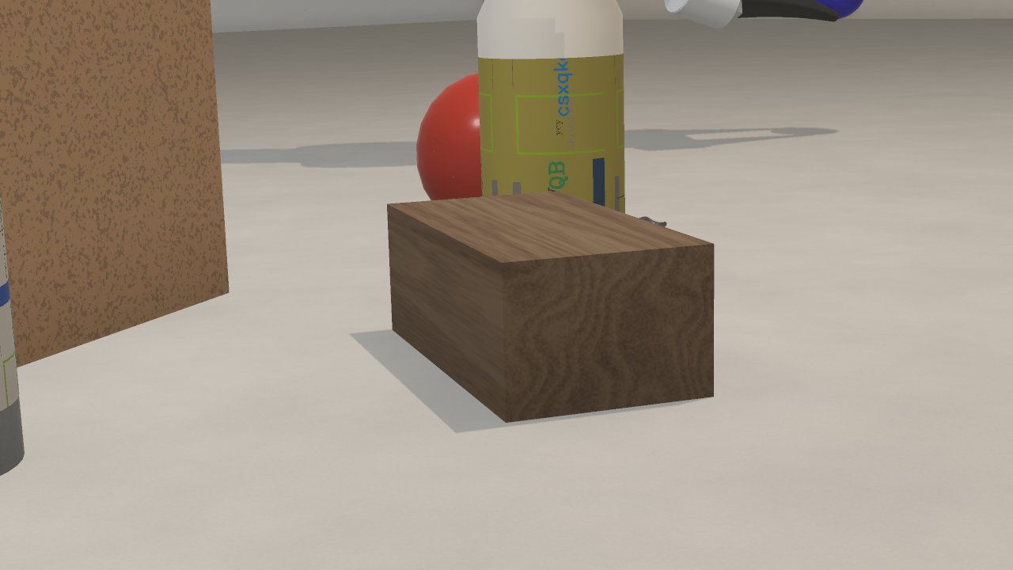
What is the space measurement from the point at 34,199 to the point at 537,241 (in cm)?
16.0

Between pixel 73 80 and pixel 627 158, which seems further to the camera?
pixel 627 158

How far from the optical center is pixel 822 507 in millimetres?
311

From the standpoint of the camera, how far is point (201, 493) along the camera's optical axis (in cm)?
33.0

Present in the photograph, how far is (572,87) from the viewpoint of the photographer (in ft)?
1.694

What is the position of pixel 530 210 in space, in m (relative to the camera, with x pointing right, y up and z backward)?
(0.007, 0.023, -0.453)

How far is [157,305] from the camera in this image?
50.9 centimetres

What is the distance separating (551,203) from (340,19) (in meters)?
3.878

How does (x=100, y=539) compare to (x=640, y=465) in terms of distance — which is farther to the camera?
(x=640, y=465)

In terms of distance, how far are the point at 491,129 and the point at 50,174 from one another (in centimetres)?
15.5

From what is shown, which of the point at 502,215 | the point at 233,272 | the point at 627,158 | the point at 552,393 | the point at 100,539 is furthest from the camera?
the point at 627,158

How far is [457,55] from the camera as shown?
2.349 meters

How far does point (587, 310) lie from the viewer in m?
0.379

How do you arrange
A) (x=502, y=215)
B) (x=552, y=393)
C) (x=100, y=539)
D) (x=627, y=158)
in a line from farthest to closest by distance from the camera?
1. (x=627, y=158)
2. (x=502, y=215)
3. (x=552, y=393)
4. (x=100, y=539)

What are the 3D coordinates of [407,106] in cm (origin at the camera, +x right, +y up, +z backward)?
(-9.1, 16.5, -137.4)

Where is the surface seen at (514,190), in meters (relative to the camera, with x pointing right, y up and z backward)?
(0.003, 0.034, -0.527)

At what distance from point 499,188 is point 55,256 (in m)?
0.157

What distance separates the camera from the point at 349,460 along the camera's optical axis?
351mm

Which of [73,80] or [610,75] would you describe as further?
[610,75]

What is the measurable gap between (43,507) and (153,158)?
0.201 metres

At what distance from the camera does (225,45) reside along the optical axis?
3.025m

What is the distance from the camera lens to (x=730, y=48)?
7.591 feet
